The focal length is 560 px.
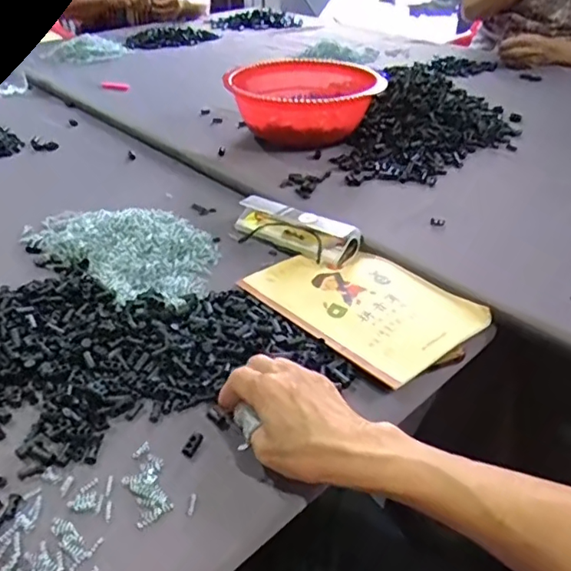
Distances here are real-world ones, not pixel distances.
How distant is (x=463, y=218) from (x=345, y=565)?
1.362ft

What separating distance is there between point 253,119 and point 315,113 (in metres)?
0.096

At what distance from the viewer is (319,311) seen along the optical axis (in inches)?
21.21

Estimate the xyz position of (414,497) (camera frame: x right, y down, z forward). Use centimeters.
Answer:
(7.8, 12.8, 33.7)

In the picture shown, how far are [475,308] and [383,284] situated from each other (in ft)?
0.302

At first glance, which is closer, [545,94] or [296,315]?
[296,315]

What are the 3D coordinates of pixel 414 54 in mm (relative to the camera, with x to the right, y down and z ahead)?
(327, -585, 1405)

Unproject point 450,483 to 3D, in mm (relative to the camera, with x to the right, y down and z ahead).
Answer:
(98, 117, 330)

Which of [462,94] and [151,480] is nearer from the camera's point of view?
[151,480]

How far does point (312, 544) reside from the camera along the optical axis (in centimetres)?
47.2

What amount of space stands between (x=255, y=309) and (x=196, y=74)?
2.751 ft

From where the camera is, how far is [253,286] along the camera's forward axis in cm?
57.3

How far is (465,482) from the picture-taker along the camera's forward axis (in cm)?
33.2

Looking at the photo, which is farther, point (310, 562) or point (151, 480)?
point (310, 562)

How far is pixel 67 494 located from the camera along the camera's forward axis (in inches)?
15.12

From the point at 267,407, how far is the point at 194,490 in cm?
8.1

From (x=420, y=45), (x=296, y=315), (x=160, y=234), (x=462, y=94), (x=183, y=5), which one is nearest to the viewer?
(x=296, y=315)

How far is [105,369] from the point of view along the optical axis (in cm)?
47.1

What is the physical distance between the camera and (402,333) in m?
0.508

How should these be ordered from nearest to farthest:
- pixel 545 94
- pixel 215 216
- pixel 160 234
pixel 160 234 → pixel 215 216 → pixel 545 94

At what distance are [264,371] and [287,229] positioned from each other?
28.1 centimetres

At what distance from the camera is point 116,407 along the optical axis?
1.460ft

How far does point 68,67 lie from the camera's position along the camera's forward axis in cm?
132.8
